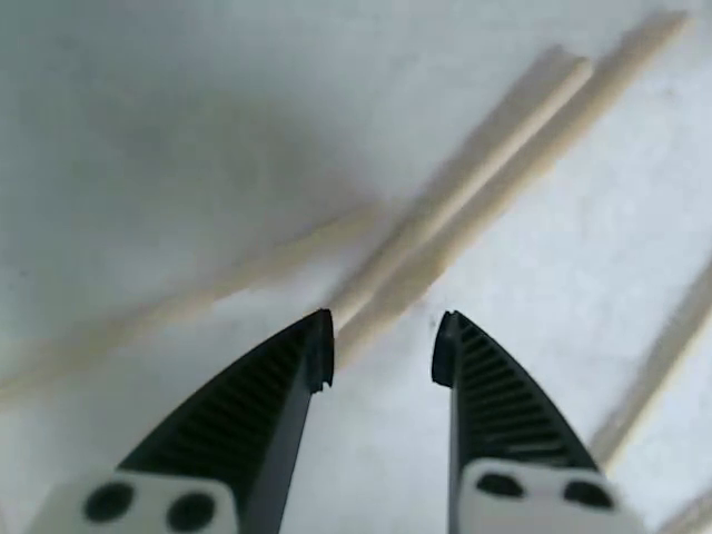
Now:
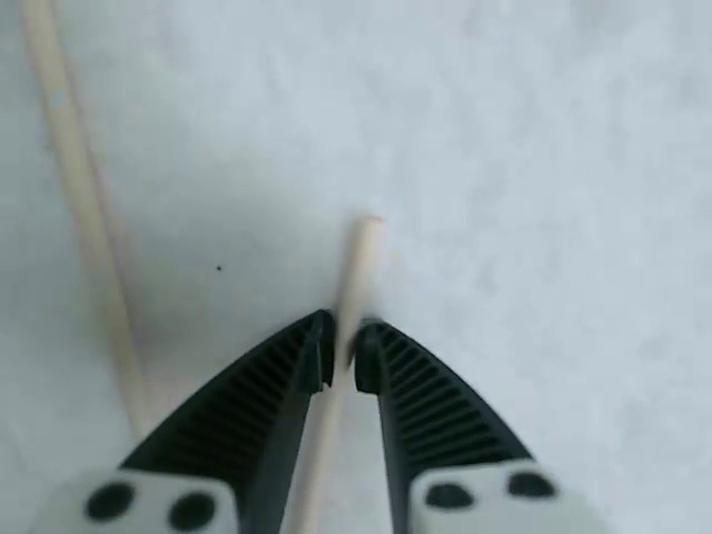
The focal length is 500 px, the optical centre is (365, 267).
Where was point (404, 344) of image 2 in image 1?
on the gripper
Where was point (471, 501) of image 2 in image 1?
on the gripper
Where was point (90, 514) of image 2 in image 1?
on the gripper
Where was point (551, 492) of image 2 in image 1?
on the gripper
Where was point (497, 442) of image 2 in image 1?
on the gripper
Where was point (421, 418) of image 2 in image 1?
on the gripper
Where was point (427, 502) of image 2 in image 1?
on the gripper
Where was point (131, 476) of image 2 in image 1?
on the gripper
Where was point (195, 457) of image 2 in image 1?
on the gripper
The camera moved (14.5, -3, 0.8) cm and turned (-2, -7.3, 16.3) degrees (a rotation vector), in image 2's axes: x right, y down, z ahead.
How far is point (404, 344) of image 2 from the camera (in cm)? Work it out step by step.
Same point in image 1: it moves with the camera, so can't triangulate
Depth by eye ≈ 12.1 cm
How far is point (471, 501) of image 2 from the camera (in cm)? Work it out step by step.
Same point in image 1: it moves with the camera, so can't triangulate
Depth by eye ≈ 7.7 cm
